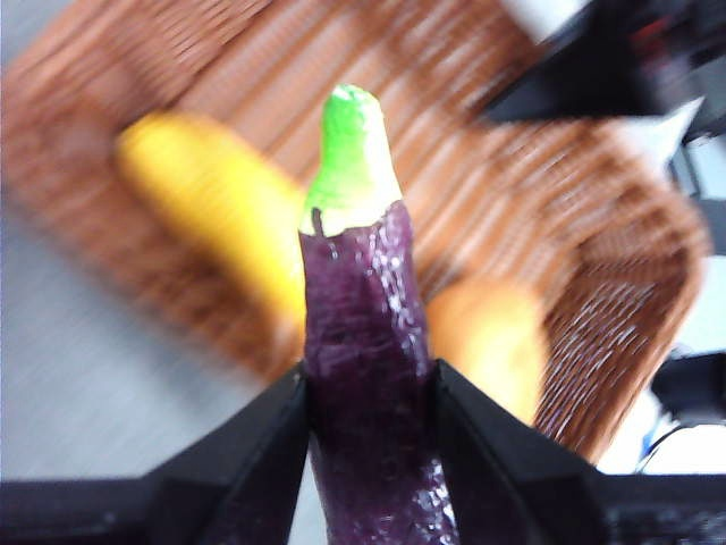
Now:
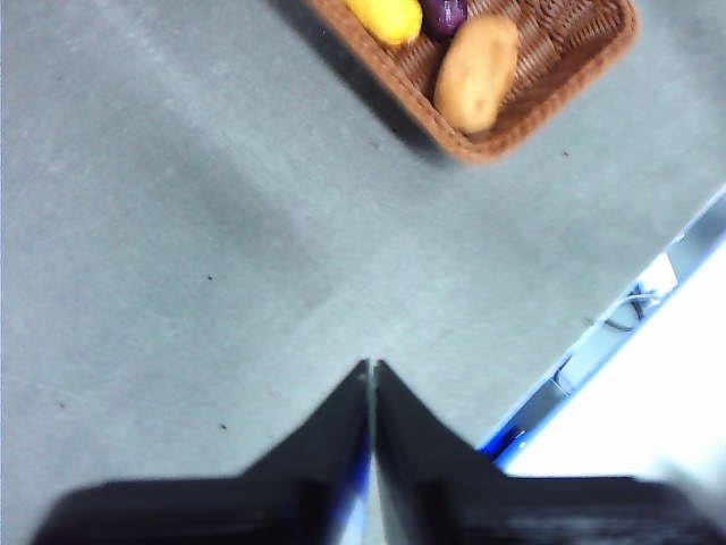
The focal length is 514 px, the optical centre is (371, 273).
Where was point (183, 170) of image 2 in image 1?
out of view
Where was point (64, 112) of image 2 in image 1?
out of view
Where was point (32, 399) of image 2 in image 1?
out of view
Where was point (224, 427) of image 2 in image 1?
out of view
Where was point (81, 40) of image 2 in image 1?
out of view
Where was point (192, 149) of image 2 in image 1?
out of view
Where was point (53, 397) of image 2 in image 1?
out of view
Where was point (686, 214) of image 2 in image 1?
hidden
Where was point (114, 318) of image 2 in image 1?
out of view
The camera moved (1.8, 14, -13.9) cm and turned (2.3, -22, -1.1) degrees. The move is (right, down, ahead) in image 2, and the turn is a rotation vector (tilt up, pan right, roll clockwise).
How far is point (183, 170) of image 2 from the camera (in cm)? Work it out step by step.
Match in image 1: out of view, so can't triangulate
Depth ≈ 45.8 cm
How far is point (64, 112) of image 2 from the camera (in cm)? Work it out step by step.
Match in image 1: out of view, so can't triangulate
Depth ≈ 46.4 cm
